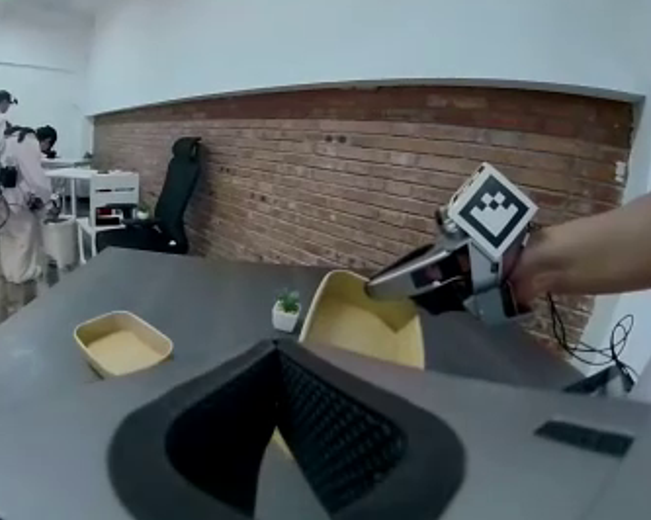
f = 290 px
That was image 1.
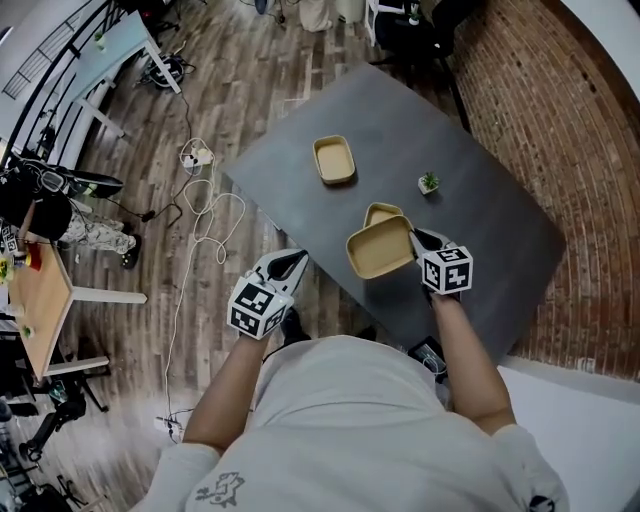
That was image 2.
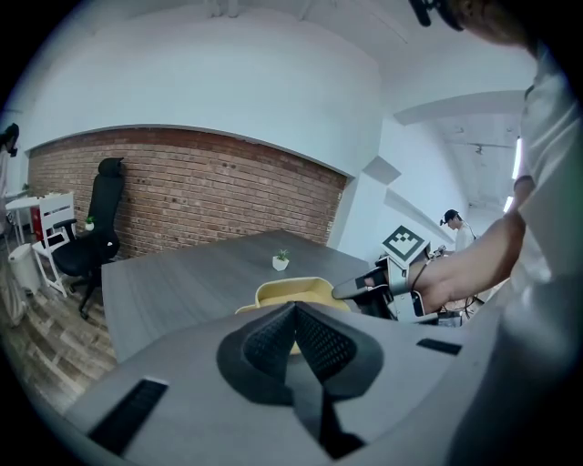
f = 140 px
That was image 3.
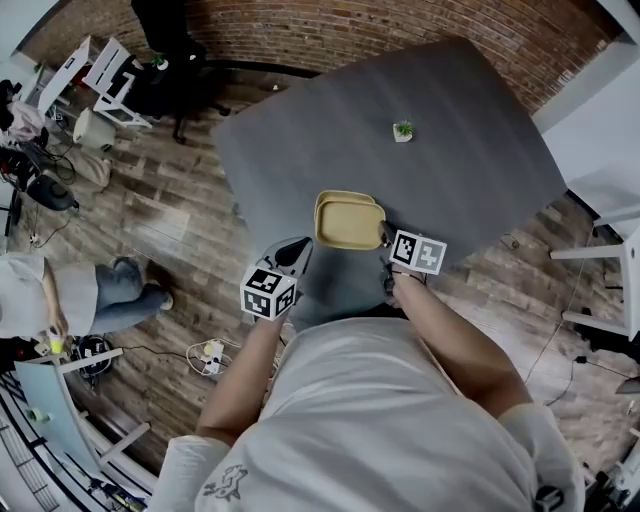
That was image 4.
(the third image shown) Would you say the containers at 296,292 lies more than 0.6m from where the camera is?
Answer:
No.
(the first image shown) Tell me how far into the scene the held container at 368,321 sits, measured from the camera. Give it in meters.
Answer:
Around 0.36m.
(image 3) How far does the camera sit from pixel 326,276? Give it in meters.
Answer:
Around 0.61m.
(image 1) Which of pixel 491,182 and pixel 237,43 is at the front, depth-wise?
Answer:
Pixel 491,182.
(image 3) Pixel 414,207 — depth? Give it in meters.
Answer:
Around 1.54m.
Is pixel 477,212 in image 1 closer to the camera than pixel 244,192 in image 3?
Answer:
Yes.
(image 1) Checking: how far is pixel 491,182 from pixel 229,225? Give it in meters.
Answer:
Around 1.71m.
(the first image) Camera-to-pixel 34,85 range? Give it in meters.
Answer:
Around 2.38m.
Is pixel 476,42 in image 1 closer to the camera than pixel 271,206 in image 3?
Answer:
Yes.
